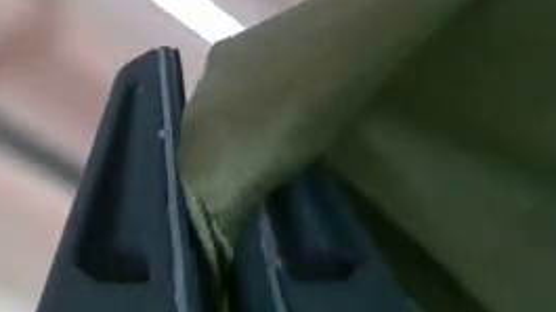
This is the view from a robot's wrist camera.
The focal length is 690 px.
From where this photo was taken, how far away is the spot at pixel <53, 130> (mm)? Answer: 706
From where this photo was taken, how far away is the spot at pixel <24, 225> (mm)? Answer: 752
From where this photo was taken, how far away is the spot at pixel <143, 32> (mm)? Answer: 689
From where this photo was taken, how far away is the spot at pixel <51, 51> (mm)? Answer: 685
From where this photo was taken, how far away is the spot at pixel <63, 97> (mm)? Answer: 707
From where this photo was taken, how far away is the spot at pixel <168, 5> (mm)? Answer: 668
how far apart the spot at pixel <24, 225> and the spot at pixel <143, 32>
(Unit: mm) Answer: 260
